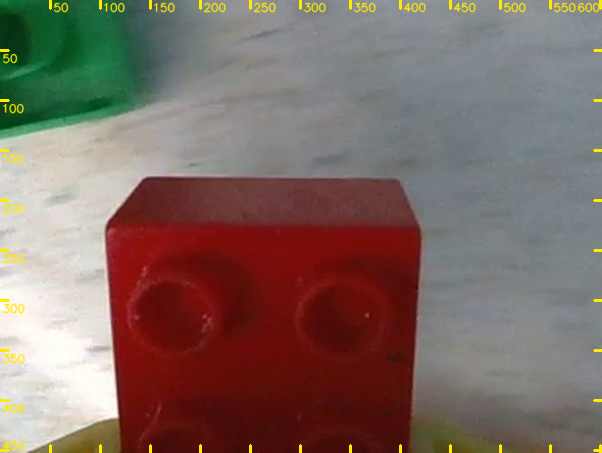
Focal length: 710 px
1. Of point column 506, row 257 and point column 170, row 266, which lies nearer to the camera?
Point column 170, row 266 is nearer.
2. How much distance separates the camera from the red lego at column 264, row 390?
Approximately 7 cm.
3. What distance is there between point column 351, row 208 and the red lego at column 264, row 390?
roughly 2 cm
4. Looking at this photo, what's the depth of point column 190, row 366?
Somewhere near 7 cm.
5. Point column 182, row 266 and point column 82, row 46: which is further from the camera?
Point column 82, row 46 is farther.
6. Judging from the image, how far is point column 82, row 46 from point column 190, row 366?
My estimate is 6 cm.
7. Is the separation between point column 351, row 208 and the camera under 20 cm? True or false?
True.
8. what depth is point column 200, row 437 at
Roughly 7 cm from the viewpoint.
